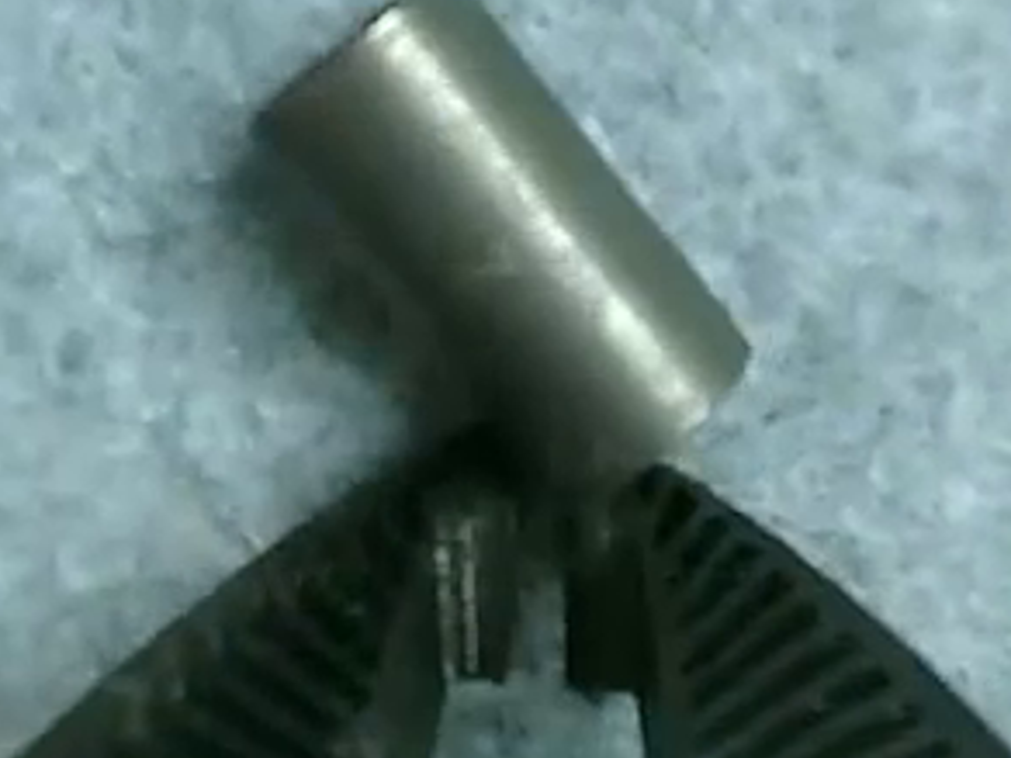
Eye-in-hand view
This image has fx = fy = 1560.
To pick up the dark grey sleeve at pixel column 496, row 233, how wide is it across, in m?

0.015

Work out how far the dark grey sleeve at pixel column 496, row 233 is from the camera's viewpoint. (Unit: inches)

4.0

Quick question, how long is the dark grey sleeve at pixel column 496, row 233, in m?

0.034

